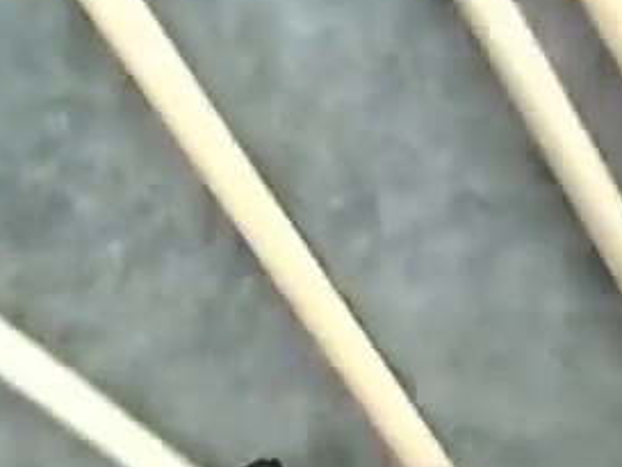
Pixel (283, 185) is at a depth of 6 in.
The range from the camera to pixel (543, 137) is 6 in.
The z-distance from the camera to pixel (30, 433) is 6 in.
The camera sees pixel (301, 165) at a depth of 6 in.
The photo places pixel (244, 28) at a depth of 5 in.
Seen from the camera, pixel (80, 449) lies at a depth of 6 in.
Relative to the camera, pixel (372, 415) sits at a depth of 6 in.
